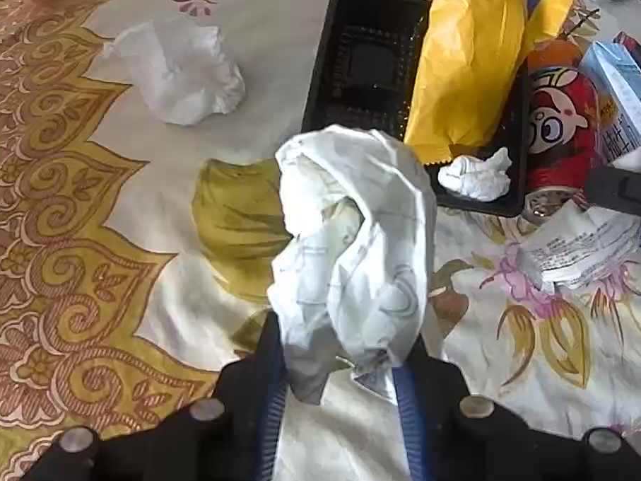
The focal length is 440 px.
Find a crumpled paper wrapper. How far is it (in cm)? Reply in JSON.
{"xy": [355, 253], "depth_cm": 9.6}
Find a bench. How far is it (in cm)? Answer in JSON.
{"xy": [25, 170], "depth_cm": 20.3}
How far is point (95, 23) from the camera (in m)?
0.262
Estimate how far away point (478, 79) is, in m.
0.191
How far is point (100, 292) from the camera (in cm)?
18.1
